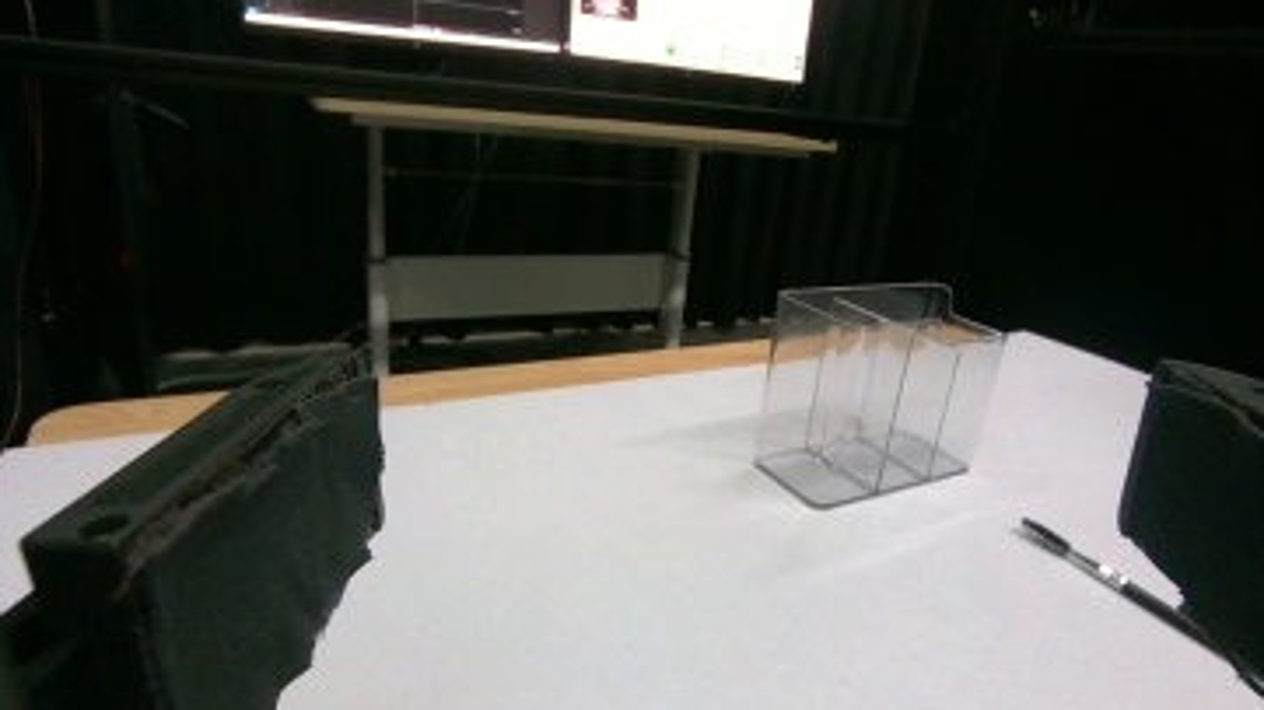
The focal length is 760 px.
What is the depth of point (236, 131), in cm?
187.5
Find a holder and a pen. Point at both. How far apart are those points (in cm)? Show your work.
Holder: at (873, 393), depth ≈ 38.4 cm
Pen: at (1101, 575), depth ≈ 36.5 cm
Gap across the image ≈ 13.7 cm
Depth gap = 38.4 - 36.5 = 1.9 cm
Straight-line distance = sqrt(gap across the image^2 + depth gap^2) = sqrt(13.7^2 + 1.9^2) = 13.8 cm
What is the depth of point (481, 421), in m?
0.451
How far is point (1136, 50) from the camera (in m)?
1.296
